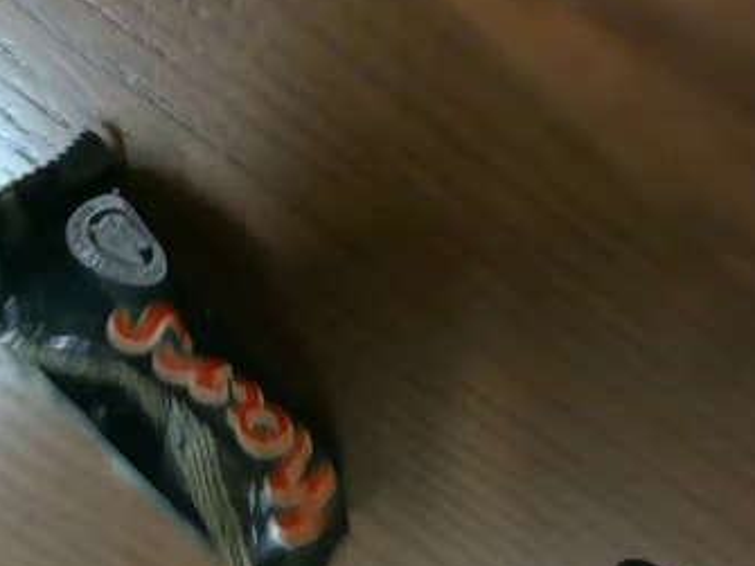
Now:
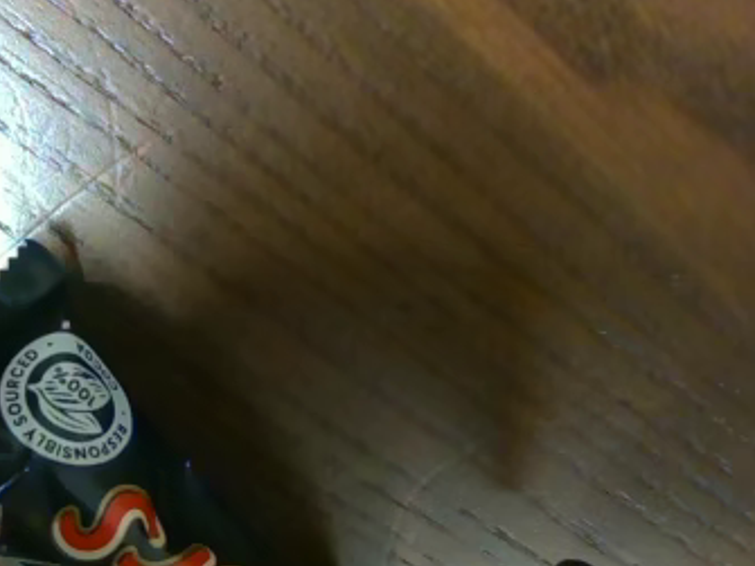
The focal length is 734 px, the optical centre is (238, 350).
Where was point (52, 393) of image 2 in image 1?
[107, 233]
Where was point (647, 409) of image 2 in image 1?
[580, 267]
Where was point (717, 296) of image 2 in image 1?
[626, 167]
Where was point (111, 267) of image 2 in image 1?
[150, 155]
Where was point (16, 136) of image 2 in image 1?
[79, 49]
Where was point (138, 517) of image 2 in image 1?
[172, 324]
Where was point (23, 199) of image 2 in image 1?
[82, 100]
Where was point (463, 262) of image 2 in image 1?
[423, 143]
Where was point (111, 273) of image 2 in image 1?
[150, 160]
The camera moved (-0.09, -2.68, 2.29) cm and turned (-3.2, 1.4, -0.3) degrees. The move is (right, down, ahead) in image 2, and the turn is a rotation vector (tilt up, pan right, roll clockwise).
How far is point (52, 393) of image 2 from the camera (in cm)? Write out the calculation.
In image 1: (107, 233)
Lens distortion: small
Corrected for the turn = (107, 233) rotated by (3.2, -1.4, 0.3) degrees = (88, 189)
Disparity in y = 189 - 393 = -204 px
Pixels from centre = 189 - 350 = -161 px
Depth = (focal length * move down - pixels from centre * move ahead) / disparity = (734 * (-2.68) - (-161) * 2.29) / (-204) = (-1967.12 - (-368.69)) / (-204) = -1598.43 / (-204) = 7.8 cm
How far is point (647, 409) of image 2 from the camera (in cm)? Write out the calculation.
In image 1: (580, 267)
Lens distortion: small
Corrected for the turn = (580, 267) rotated by (3.2, -1.4, 0.3) degrees = (562, 228)
Disparity in y = 228 - 409 = -181 px
Pixels from centre = 228 - 350 = -122 px
Depth = (focal length * move down - pixels from centre * move ahead) / disparity = (734 * (-2.68) - (-122) * 2.29) / (-181) = (-1967.12 - (-279.38)) / (-181) = -1687.74 / (-181) = 9.3 cm
